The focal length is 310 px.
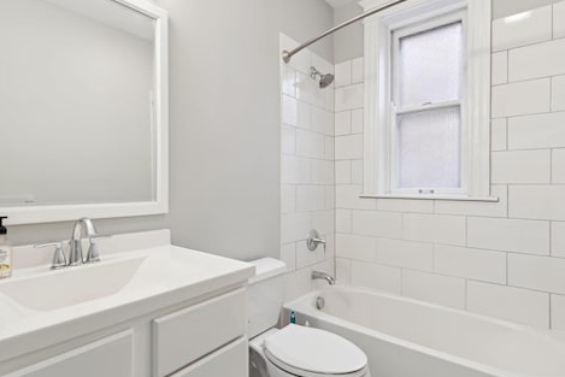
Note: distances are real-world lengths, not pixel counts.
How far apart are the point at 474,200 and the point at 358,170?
73 centimetres

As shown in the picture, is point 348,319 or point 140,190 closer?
point 140,190

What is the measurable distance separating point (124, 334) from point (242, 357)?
0.39m

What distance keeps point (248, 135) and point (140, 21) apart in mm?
698

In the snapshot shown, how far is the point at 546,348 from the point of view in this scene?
1535 millimetres

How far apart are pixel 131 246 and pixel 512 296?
1918 millimetres

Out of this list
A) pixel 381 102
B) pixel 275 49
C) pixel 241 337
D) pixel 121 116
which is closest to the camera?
pixel 241 337

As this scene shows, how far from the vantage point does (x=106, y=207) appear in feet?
3.57

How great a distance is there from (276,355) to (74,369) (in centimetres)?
86

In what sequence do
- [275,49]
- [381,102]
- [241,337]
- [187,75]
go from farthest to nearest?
1. [381,102]
2. [275,49]
3. [187,75]
4. [241,337]

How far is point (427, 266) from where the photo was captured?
1975 millimetres

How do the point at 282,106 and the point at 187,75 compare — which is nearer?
the point at 187,75

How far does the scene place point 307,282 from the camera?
2.10 metres

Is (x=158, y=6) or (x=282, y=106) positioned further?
(x=282, y=106)

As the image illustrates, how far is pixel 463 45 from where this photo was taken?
6.50 feet

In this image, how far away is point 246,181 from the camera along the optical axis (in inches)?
64.9

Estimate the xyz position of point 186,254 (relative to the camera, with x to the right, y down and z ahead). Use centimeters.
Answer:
(-35, 24, 111)

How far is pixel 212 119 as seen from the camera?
4.85ft

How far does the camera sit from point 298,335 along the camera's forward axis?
1413 millimetres

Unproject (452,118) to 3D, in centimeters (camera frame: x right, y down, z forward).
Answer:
(109, -45, 202)

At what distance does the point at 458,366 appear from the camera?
1333 millimetres

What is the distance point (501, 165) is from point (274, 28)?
4.91 feet

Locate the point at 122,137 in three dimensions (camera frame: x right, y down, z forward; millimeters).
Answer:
(-605, -191, 1163)
